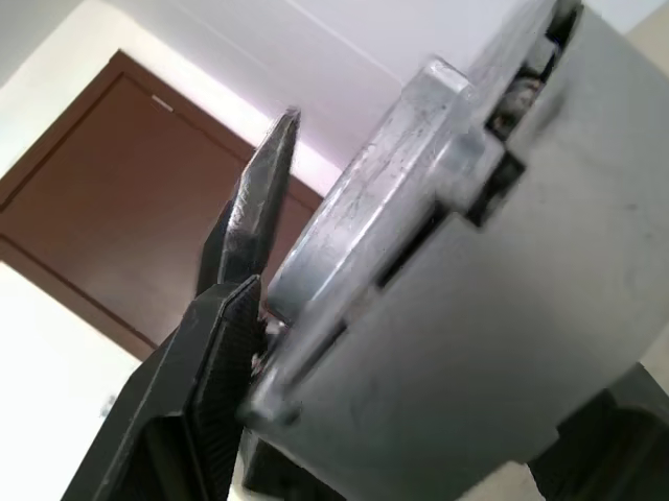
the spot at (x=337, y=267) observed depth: 3 in
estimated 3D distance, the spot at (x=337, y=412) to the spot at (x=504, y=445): 1 in
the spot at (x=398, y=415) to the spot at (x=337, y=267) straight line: 1 in
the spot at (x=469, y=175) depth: 2 in
